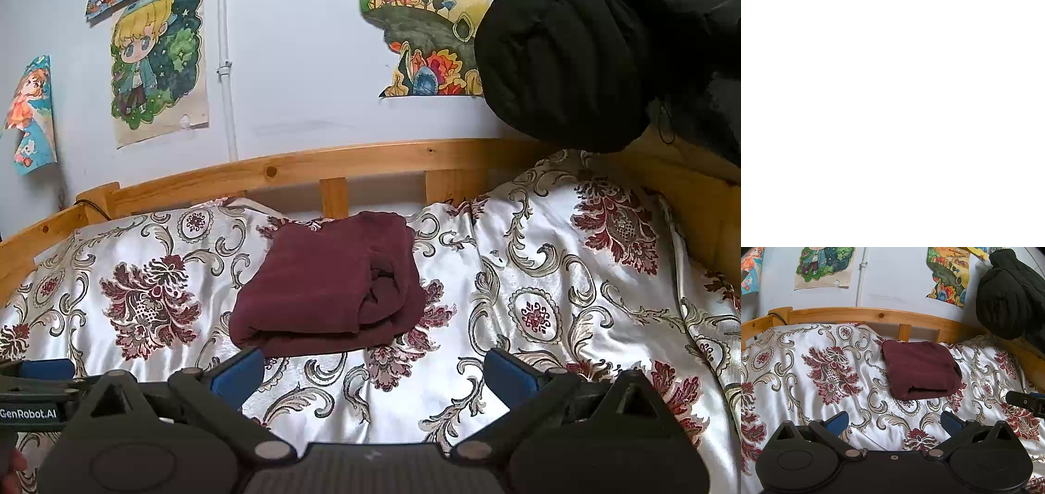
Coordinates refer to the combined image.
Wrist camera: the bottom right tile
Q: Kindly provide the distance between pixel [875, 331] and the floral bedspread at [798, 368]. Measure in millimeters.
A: 387 mm
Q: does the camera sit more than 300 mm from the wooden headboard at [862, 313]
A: yes
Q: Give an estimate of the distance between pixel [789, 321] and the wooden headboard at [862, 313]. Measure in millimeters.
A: 307 mm
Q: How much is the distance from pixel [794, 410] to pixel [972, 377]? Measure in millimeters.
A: 524 mm
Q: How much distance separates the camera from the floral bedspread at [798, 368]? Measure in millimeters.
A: 258 mm
